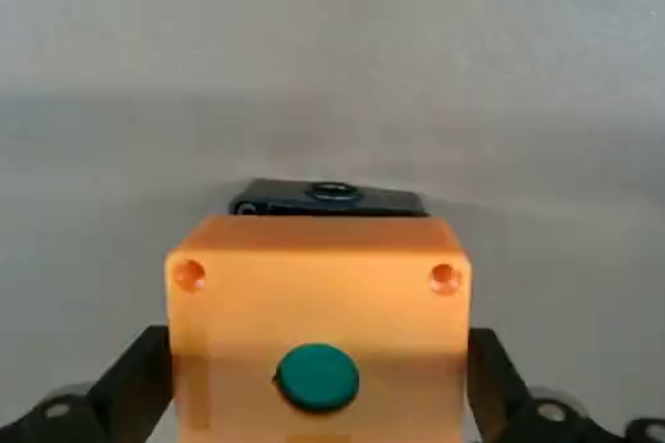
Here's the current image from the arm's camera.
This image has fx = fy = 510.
(1) The green button at pixel (319, 377) within 1.1cm of the fingers' ends? Answer yes or no.
Solution: No.
(2) Give the straight-line distance between the orange button box at pixel (316, 270) and the tool tip.
Solution: Measured from the fingertips, the orange button box at pixel (316, 270) is 4.0cm away.
